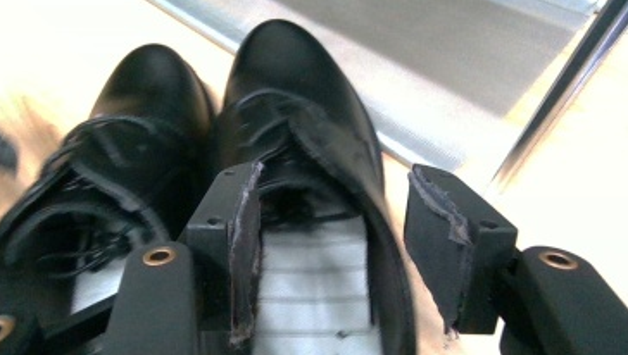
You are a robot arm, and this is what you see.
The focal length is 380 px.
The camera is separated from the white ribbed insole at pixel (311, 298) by 18.8 cm.
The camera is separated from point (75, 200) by 15.3 cm.
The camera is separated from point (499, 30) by 34.1 cm.
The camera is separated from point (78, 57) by 33.5 cm.
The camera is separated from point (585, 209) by 24.5 cm.
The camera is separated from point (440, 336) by 20.3 cm.
